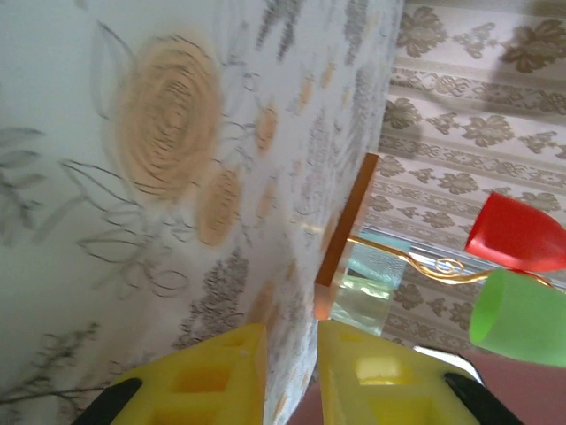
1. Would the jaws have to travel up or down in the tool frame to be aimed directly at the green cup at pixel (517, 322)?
The gripper should go down.
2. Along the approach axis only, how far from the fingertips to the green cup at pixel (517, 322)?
About 6.5 in along the axis.
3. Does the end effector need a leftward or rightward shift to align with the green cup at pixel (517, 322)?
Right!
